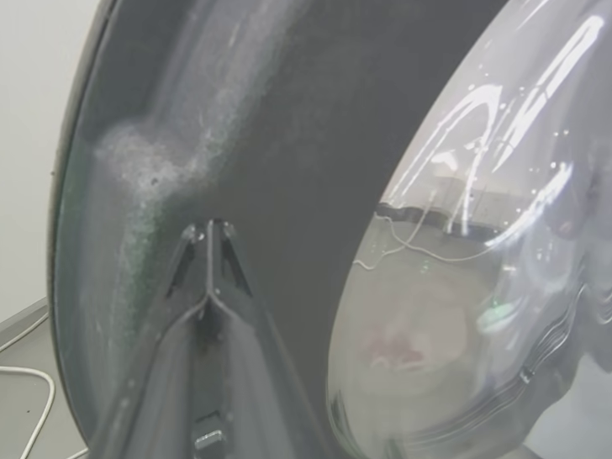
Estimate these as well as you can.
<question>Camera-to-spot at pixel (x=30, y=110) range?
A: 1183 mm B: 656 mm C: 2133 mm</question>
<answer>B: 656 mm</answer>
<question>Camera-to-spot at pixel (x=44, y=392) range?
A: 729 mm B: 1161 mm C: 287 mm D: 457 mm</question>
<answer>A: 729 mm</answer>
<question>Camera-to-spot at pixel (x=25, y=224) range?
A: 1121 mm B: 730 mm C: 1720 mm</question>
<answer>B: 730 mm</answer>
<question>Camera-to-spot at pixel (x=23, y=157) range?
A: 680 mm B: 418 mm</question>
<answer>A: 680 mm</answer>
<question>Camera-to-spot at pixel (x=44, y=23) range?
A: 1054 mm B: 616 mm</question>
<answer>B: 616 mm</answer>
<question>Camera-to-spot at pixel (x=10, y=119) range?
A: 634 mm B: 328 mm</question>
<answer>A: 634 mm</answer>
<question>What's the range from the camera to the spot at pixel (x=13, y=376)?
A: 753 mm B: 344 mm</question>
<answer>A: 753 mm</answer>
